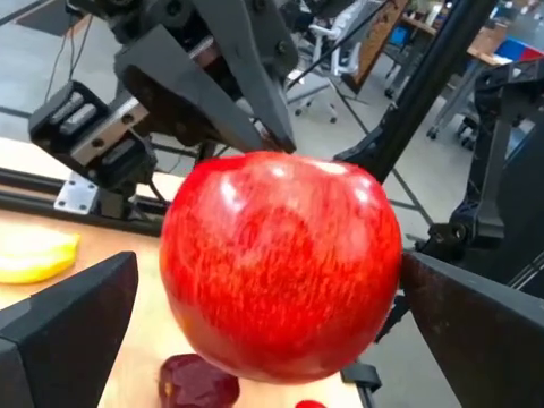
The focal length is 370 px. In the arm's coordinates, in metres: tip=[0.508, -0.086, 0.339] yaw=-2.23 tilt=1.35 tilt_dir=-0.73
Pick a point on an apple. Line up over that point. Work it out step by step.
Apple: at (282, 266)
Going straight down, the gripper lands at: (268, 271)
Offset right in the image ~ -0.003 m
Offset up in the image ~ -0.015 m
Image right, in the arm's axes = (cos(yaw), sin(yaw)) = (cos(-2.23), sin(-2.23)) = (-0.612, -0.790)
Image up, in the arm's axes = (-sin(yaw), cos(yaw)) = (0.790, -0.612)
Move = offset right * image right + offset up * image up = -0.003 * (-0.612, -0.790) + (-0.015) * (0.790, -0.612) = (-0.010, 0.012) m
Goal = tip + move = (0.508, -0.086) + (-0.010, 0.012) = (0.498, -0.074) m
Distance to move = sqrt((-0.010)**2 + 0.012**2) = 0.016 m
Lined up to begin with (within 0.02 m)? 0.016 < 0.02, so yes
